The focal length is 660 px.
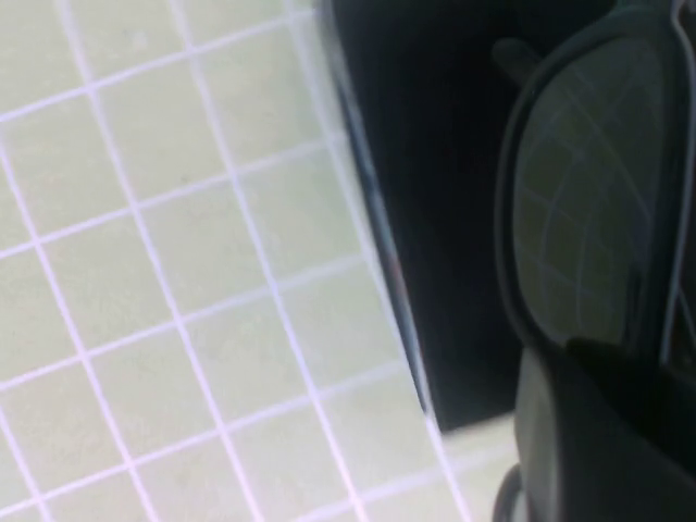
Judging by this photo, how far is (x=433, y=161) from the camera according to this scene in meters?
0.241

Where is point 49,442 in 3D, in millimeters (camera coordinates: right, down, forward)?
(-122, 69, 275)

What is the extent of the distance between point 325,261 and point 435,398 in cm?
6.8

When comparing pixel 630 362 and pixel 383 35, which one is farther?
pixel 383 35

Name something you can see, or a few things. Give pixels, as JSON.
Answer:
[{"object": "lens", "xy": [593, 196]}]

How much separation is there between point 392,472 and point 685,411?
197 mm

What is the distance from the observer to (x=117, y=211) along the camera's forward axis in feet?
0.846

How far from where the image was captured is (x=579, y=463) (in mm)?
74

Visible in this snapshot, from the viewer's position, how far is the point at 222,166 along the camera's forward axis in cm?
25.6

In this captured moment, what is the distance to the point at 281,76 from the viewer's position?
252 mm

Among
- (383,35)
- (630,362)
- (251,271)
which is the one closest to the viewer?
(630,362)

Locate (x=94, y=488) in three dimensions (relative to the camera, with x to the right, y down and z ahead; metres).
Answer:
(-0.105, 0.090, 0.279)

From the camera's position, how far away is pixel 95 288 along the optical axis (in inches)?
10.33

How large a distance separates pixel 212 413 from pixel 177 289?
0.176 ft

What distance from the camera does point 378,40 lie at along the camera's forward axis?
0.765 feet

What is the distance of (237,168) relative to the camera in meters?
0.256

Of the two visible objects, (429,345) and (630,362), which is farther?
(429,345)

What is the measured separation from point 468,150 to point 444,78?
2.7 cm
